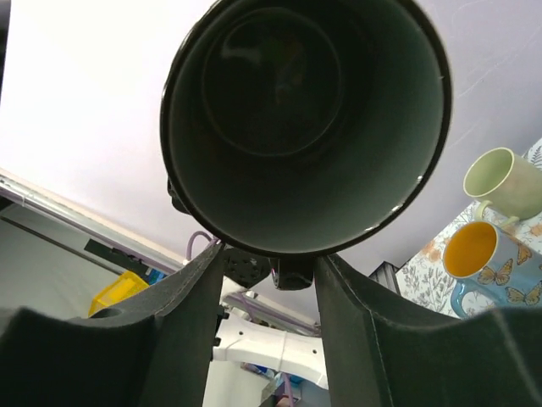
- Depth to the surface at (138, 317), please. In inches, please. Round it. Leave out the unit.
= 3
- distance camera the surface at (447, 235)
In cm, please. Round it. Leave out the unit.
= 66
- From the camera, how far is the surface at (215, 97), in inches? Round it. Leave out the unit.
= 6
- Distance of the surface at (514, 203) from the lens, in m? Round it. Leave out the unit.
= 0.49
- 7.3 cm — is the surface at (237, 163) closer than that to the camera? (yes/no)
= no
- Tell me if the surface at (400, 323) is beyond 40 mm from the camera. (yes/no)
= yes
